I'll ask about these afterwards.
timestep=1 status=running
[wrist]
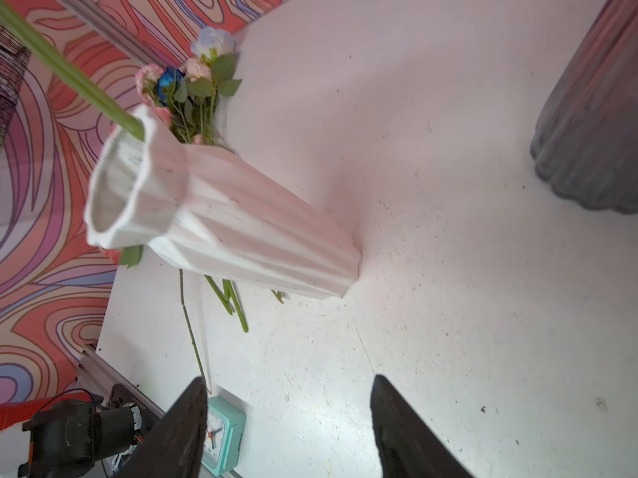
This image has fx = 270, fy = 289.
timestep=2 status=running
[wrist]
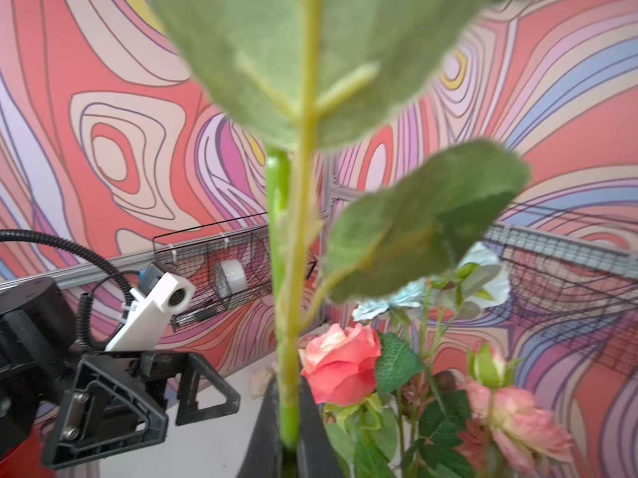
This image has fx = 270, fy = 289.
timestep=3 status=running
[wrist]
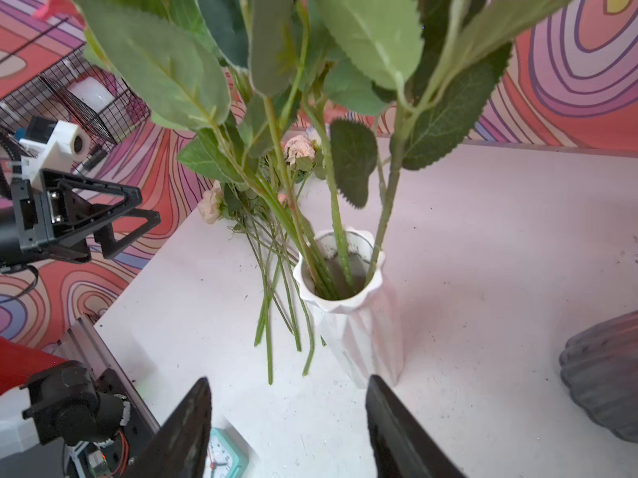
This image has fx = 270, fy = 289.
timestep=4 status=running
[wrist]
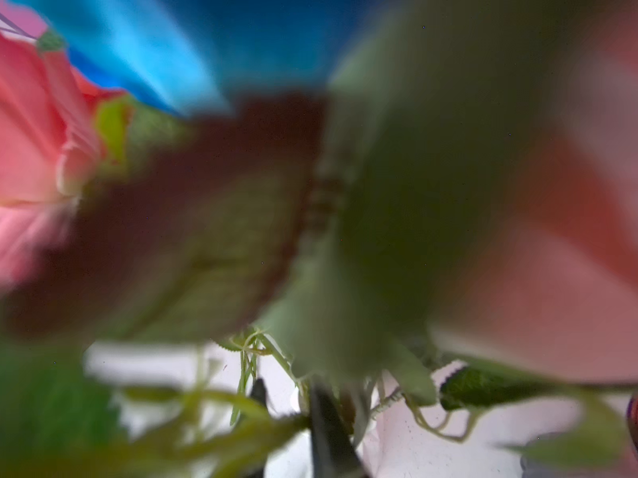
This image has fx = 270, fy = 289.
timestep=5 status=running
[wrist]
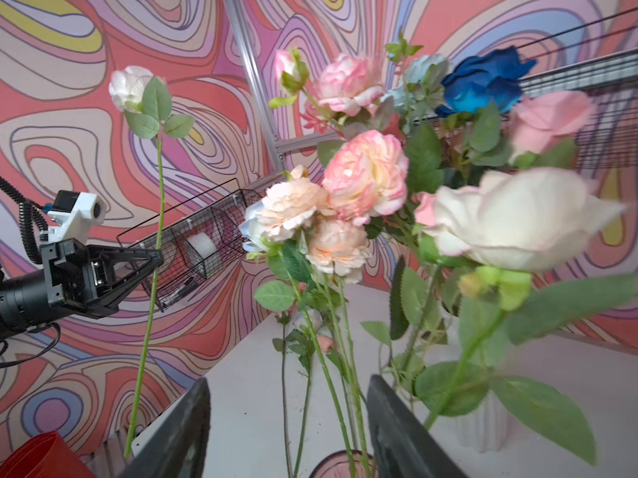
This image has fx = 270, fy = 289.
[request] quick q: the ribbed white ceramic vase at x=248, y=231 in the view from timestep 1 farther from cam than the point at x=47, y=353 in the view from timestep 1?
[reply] no
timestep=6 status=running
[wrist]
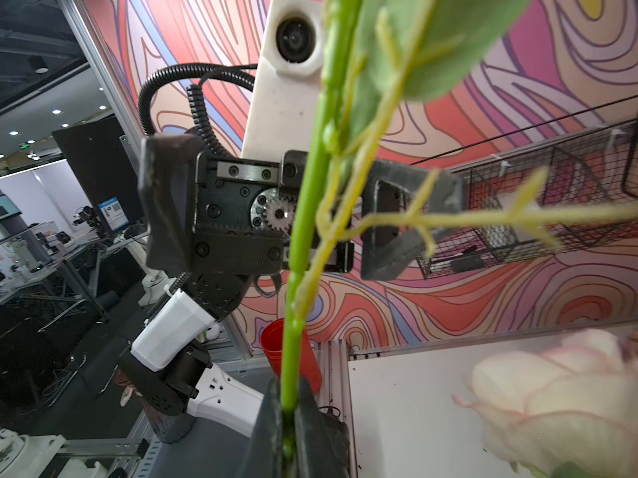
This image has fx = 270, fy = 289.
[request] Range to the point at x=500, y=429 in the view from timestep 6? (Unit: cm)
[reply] 15.6
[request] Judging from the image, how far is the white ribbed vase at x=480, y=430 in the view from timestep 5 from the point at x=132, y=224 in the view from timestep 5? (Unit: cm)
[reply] 77.6
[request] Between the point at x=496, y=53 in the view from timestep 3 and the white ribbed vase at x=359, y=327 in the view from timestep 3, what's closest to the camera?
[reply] point at x=496, y=53 in the view from timestep 3
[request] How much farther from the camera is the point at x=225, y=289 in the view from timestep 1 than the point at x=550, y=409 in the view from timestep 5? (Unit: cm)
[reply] 20.8
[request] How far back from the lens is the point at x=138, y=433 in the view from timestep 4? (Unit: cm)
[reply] 5.8
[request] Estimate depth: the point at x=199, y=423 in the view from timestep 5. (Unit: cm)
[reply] 7.7
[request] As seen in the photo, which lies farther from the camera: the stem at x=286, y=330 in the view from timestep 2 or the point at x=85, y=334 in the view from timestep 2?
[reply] point at x=85, y=334 in the view from timestep 2
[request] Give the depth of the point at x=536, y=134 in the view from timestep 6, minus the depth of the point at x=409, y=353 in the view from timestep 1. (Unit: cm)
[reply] 25.7
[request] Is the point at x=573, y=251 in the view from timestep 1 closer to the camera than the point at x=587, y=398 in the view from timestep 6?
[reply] no
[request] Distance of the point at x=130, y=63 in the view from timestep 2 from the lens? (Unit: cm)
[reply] 46.2
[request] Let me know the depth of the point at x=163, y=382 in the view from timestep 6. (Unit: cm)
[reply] 32.2
